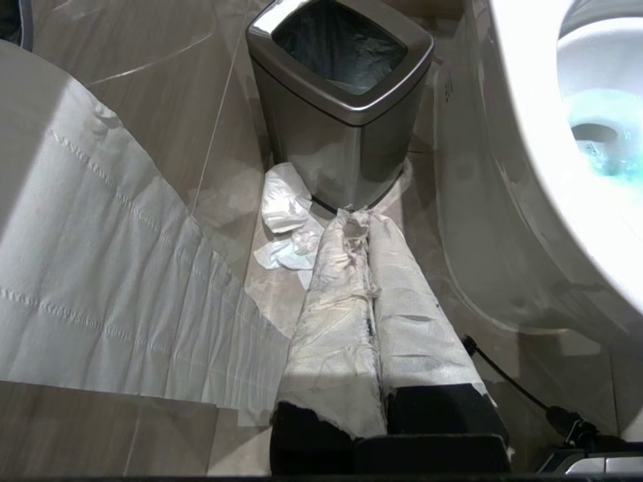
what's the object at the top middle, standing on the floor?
It's a metallic trash can with an open top.
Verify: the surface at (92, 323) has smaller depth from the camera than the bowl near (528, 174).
yes
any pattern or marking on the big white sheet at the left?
It has embossed or perforated-looking lines running along it, plus some creases.
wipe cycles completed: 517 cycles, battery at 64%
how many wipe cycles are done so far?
517 wipe cycles have been completed.
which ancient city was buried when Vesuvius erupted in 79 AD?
Pompeii was buried by that eruption, along with nearby Herculaneum.
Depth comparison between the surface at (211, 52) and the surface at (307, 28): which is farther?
the surface at (307, 28)
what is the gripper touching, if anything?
a strip of white paper
